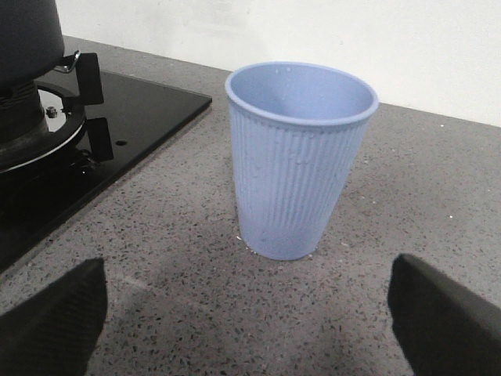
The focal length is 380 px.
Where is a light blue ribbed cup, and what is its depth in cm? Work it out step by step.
Location: (322, 102)
Edge pixels: (298, 62), (315, 246)
Apparent size = sqrt((315 - 298)^2 + (246 - 62)^2) = 185 px
Real size ≈ 11.5 cm
Depth = focal length * real size / apparent size = 380 * 11.5 / 185 = 23.6 cm
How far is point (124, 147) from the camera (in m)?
0.33
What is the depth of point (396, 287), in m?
0.11
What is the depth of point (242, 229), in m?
0.25
